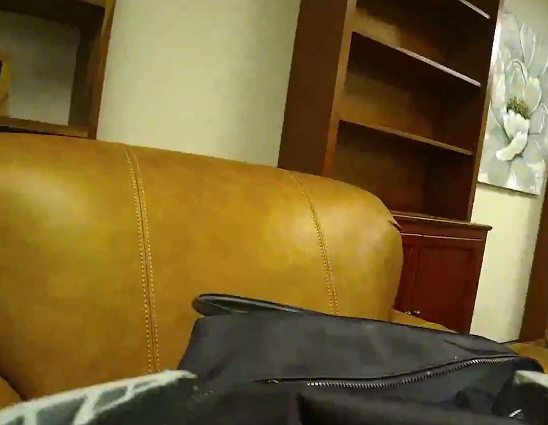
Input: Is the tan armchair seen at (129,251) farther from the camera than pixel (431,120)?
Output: No.
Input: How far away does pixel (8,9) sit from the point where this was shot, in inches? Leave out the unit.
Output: 57.3
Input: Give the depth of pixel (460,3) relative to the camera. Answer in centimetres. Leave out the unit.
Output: 207.9
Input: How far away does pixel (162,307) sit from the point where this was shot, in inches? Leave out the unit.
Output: 24.8
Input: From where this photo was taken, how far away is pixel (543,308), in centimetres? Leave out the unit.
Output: 314.9
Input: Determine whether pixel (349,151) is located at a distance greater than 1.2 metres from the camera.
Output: Yes.
